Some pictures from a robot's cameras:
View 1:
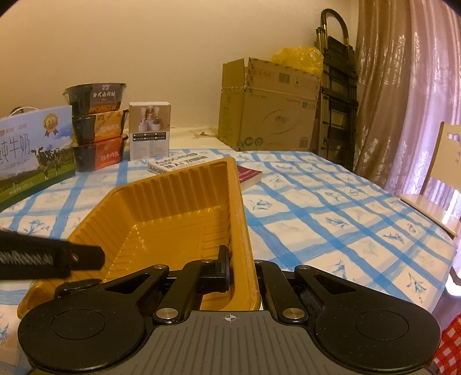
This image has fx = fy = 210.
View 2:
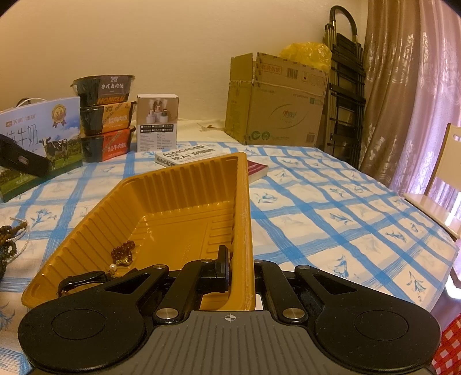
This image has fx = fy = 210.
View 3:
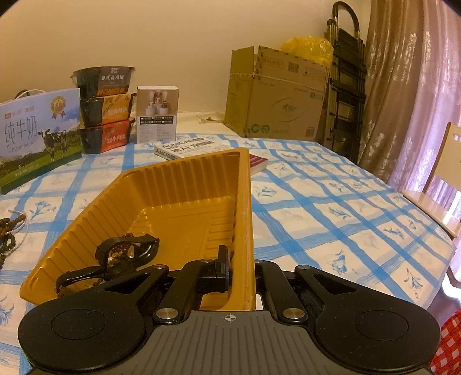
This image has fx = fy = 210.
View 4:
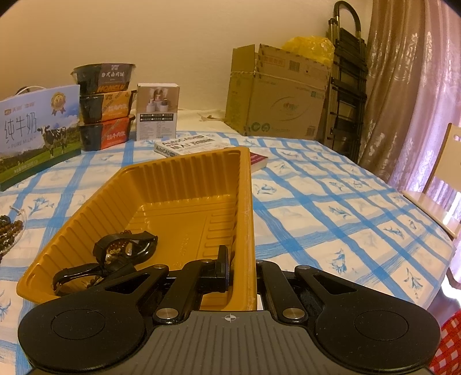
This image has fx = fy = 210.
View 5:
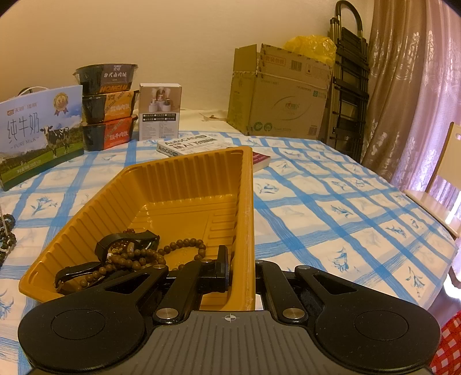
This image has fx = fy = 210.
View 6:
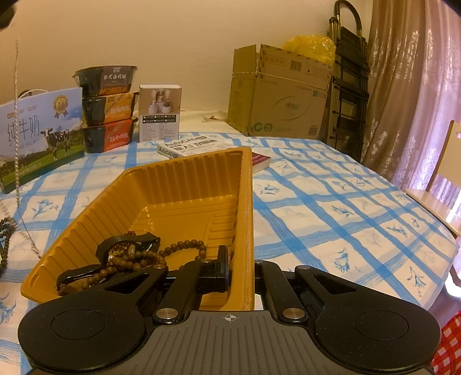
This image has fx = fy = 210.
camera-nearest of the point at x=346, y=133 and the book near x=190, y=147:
book near x=190, y=147
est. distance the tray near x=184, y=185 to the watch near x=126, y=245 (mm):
150
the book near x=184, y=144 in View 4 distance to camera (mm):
569
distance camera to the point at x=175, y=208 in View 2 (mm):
332
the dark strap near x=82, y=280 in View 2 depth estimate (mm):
137
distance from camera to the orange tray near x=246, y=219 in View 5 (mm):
132
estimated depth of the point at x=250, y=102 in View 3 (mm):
787
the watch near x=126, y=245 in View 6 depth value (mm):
191
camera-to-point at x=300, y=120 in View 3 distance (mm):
900
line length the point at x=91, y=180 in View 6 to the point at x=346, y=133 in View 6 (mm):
1700
